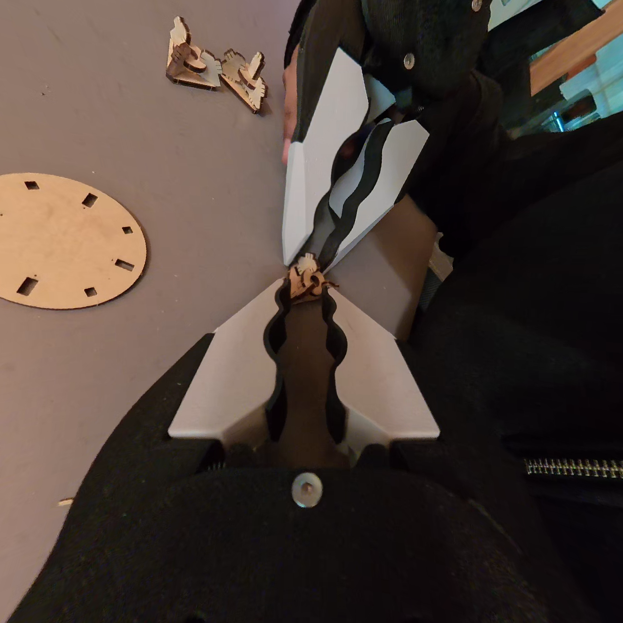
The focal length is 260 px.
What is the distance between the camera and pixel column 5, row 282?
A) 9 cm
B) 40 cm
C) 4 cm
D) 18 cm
A
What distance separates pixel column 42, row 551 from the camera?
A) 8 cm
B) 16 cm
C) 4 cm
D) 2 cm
A
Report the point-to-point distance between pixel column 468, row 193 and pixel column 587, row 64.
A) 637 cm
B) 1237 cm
A
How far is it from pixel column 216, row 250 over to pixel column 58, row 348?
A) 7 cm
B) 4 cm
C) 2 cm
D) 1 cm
A
